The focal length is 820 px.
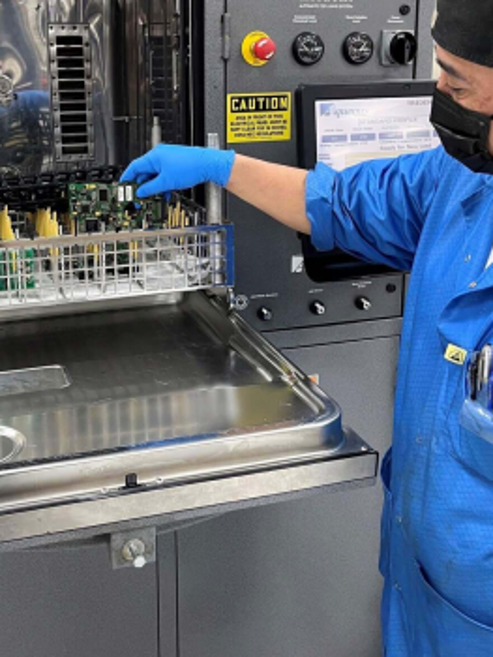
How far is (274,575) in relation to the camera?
1.87 m

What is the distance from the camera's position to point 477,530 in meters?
1.13

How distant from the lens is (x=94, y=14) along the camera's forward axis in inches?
68.1

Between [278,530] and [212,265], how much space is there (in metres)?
0.72

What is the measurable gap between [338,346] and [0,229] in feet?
2.51

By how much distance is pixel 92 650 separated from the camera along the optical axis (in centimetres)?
174

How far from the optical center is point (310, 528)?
1.88 m

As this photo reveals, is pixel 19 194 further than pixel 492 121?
Yes

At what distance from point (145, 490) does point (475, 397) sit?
0.44 m

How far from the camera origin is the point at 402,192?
141 centimetres

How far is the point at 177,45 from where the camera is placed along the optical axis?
1560 mm

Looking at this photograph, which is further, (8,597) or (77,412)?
(8,597)

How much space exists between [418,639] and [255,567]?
567 mm

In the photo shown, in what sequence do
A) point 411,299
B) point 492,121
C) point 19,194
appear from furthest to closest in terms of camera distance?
point 19,194 > point 411,299 > point 492,121

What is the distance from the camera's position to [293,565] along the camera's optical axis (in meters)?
1.89

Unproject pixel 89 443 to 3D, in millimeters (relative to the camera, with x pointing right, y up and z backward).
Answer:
(-207, -150, -1086)

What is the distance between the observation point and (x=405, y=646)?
54.9 inches

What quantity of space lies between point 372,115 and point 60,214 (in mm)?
667

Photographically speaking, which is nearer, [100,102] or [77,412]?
[77,412]

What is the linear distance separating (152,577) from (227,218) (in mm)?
756

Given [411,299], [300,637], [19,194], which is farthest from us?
[300,637]

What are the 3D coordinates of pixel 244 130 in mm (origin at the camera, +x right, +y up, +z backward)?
(-3, 390, -1593)

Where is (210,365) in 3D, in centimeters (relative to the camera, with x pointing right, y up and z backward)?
(-6, -6, -139)
